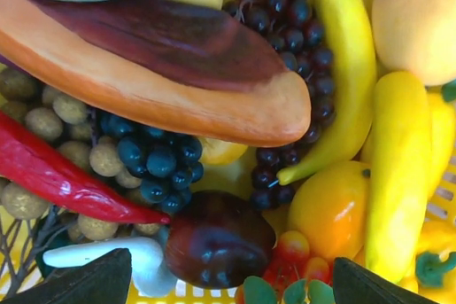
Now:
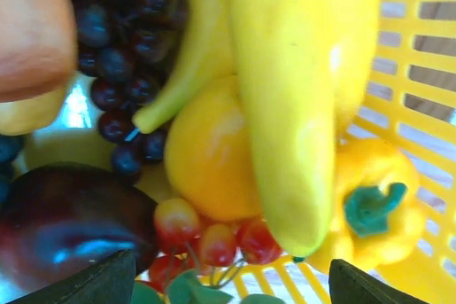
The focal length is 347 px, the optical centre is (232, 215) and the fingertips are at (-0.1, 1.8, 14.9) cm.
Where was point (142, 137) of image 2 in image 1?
[276, 187]
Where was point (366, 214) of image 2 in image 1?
[429, 270]
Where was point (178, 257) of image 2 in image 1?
[282, 275]
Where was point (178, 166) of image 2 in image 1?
[303, 210]
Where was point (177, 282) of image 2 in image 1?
[294, 286]
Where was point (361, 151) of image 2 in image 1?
[431, 227]
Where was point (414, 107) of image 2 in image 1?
out of view
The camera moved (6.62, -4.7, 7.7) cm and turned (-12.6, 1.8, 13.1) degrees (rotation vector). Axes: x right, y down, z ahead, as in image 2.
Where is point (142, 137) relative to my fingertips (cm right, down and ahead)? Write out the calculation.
Same point in image 1: (276, 187)
Lens distortion: small
With the camera's turn undone = (276, 187) rotated by (12.6, -1.8, -13.1) degrees = (250, 100)
Shift in x = 250 - 142 = 108 px
Pixels from centre = 250 - 232 = 18 px
Depth = (focal length * move right - pixels from centre * move ahead) / shift = (347 * 6.62 - 18 * 7.7) / 108 = (2297.14 - 138.6) / 108 = 2158.54 / 108 = 20.0 cm
Right of the camera = (x - centre x) * depth / focal length = (142 - 232) * 20.0 / 347 = -5.2 cm
Down from the camera = (y - centre y) * depth / focal length = (137 - 215) * 20.0 / 347 = -4.5 cm
Offset = (right, down, depth) - fingertips = (-5.2, -4.5, 20.0) - (-0.1, 1.8, 14.9) = (-5.1, -6.3, 5.1) cm
Between the fingers? no
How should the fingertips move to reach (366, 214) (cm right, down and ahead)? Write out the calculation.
Same point in image 1: (429, 270)
Lens distortion: small
With the camera's turn undone = (429, 270) rotated by (12.6, -1.8, -13.1) degrees = (414, 149)
Shift in y = 149 - 214 = -65 px
Pixels from centre = 149 - 215 = -66 px
Depth = (focal length * move down - pixels from centre * move ahead) / shift = (347 * (-4.7) - (-66) * 7.7) / (-65) = (-1630.9 - (-508.2)) / (-65) = -1122.7 / (-65) = 17.3 cm
Right of the camera = (x - centre x) * depth / focal length = (366 - 232) * 17.3 / 347 = 6.7 cm
Down from the camera = (y - centre y) * depth / focal length = (214 - 215) * 17.3 / 347 = 0.0 cm
Offset = (right, down, depth) - fingertips = (6.7, 0.0, 17.3) - (-0.1, 1.8, 14.9) = (6.8, -1.8, 2.4) cm
Between the fingers? no
